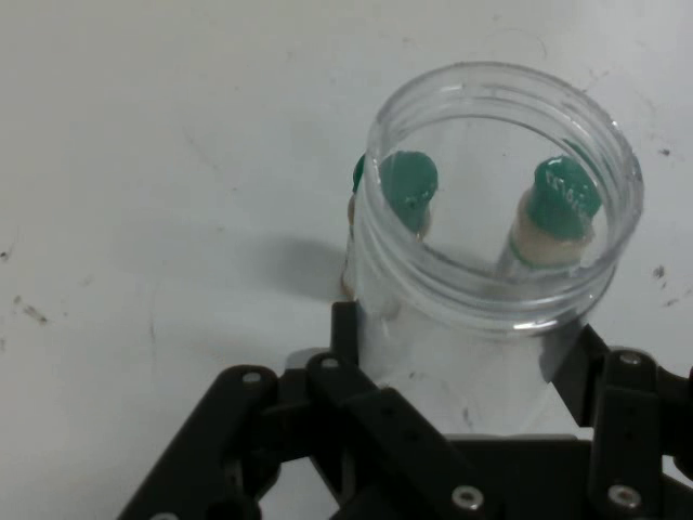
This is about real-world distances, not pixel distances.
What is the direct line distance between the spot at pixel [277, 124] and the spot at pixel [478, 34]? Use a full sentence.
As the crow flies, the spot at pixel [277, 124] to the spot at pixel [478, 34] is 6.9 in.

How much is the distance from the spot at pixel [348, 237] to the spot at pixel [494, 43]? Use a full sentence.
Taking depth into account, the spot at pixel [348, 237] and the spot at pixel [494, 43] are 8.2 in apart.

Determine the distance from the spot at pixel [295, 340] to the spot at pixel [259, 351]. Use a full sentence.
The direct distance between the spot at pixel [295, 340] and the spot at pixel [259, 351] works out to 0.8 in.

Assess if the spot at pixel [259, 351] is at a larger distance from the camera than the spot at pixel [494, 43].
no

Which object lies further away from the lens, the spot at pixel [133, 50] or the spot at pixel [295, 340]? Use a full sentence.
Between the spot at pixel [133, 50] and the spot at pixel [295, 340], the greater distance from the camera belongs to the spot at pixel [133, 50].

